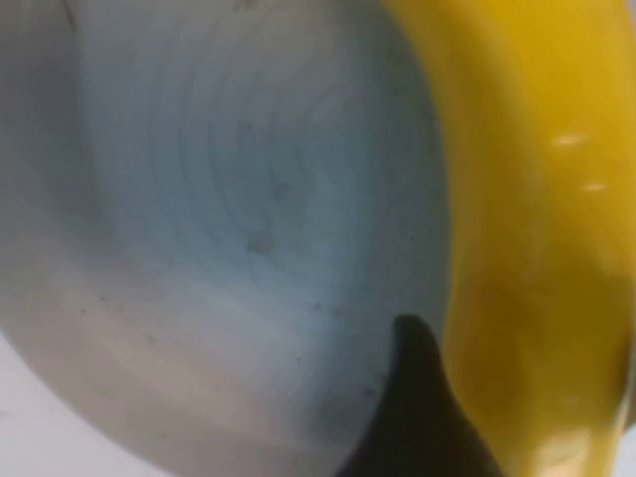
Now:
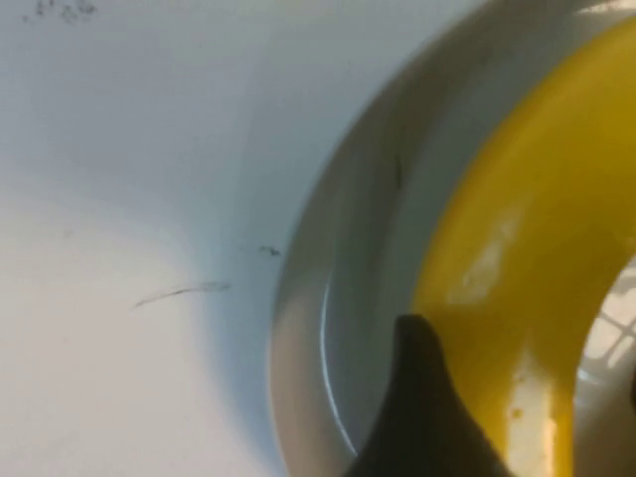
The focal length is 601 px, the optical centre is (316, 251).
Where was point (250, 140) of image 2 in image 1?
out of view
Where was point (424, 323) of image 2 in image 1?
on the gripper
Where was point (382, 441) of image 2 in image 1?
on the gripper
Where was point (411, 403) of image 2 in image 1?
on the gripper
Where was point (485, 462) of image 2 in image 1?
on the gripper
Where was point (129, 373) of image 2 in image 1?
out of view
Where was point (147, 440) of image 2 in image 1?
out of view
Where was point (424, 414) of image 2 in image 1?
on the gripper
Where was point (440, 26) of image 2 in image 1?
out of view
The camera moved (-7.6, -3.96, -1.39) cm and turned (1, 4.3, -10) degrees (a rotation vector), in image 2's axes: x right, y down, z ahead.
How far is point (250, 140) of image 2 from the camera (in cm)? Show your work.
Match in image 1: out of view, so can't triangulate
Depth by eye ≈ 14.6 cm
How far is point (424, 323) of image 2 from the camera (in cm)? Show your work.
Match in image 1: it moves with the camera, so can't triangulate
Depth by eye ≈ 11.0 cm
